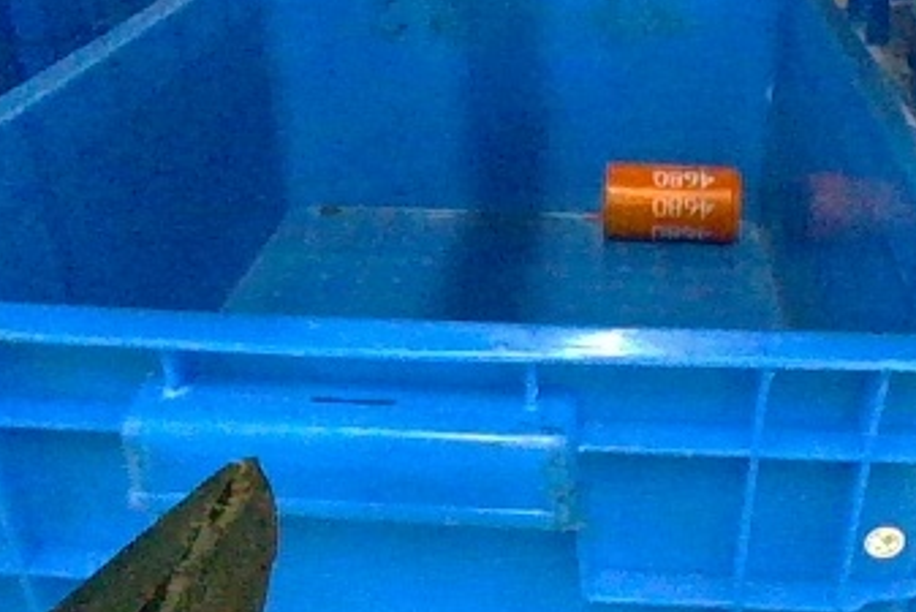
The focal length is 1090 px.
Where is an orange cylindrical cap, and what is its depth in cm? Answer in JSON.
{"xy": [653, 202], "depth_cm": 62.2}
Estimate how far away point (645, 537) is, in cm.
26.8
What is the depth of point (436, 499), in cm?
24.6
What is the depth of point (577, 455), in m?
0.25
